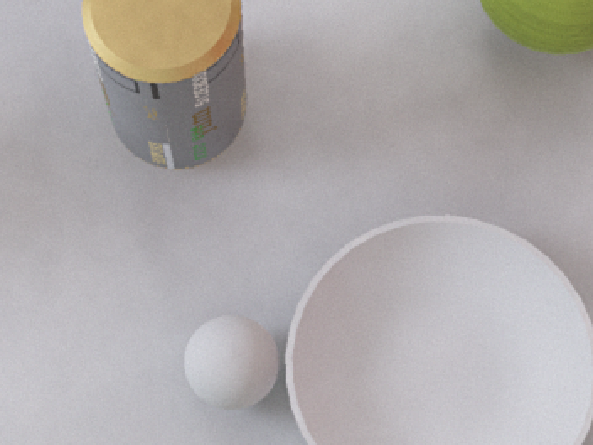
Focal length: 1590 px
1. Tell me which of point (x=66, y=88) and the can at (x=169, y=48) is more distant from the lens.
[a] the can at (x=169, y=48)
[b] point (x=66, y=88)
[b] point (x=66, y=88)
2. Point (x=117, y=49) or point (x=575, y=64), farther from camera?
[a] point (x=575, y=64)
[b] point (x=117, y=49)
[a] point (x=575, y=64)
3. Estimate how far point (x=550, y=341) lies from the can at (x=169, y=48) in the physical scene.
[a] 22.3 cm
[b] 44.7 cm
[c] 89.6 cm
[a] 22.3 cm
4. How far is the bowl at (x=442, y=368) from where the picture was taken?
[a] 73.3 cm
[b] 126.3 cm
[a] 73.3 cm
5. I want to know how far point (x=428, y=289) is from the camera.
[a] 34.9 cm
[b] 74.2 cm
[b] 74.2 cm
